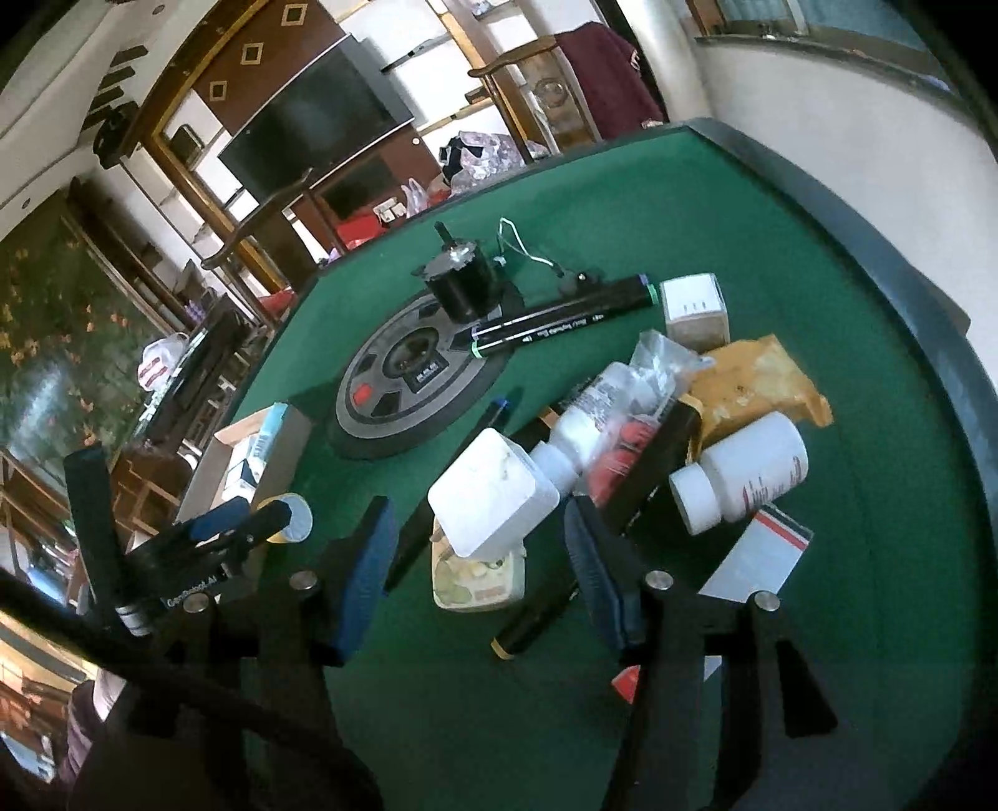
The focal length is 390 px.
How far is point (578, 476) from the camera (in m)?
0.182
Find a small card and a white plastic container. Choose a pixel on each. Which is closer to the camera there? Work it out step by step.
Small card: pixel (758, 551), depth ≈ 10.9 cm
White plastic container: pixel (493, 499), depth ≈ 16.7 cm
Compare the depths: 10.9 < 16.7
Closer to the camera: small card
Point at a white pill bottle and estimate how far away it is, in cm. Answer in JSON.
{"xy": [743, 470], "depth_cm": 12.5}
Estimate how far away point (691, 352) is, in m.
0.165
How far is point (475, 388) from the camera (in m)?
0.291
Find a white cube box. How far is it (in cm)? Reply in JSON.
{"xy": [693, 305], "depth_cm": 16.9}
